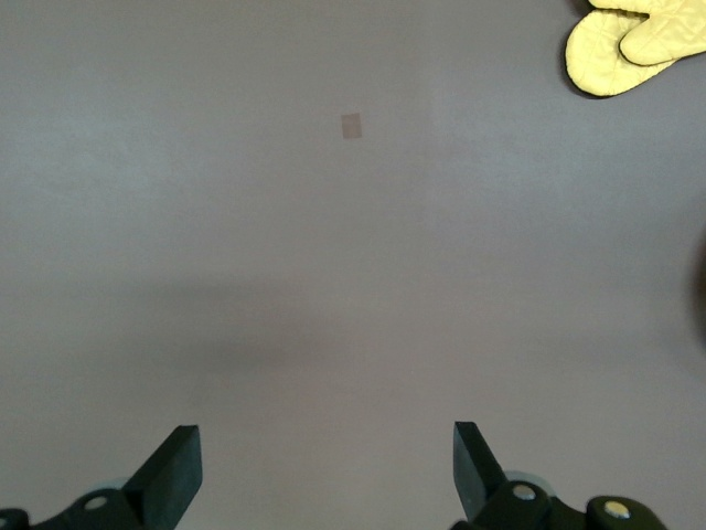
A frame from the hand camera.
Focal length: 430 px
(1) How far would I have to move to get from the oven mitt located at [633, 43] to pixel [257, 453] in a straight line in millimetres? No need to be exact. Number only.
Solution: 700
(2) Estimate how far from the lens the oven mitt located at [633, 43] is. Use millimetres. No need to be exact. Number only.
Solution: 484
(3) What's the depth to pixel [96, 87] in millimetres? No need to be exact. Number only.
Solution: 537
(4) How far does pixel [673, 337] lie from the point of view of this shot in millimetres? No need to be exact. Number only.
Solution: 559
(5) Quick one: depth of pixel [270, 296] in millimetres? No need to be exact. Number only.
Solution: 568
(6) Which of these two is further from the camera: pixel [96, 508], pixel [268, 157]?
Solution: pixel [268, 157]
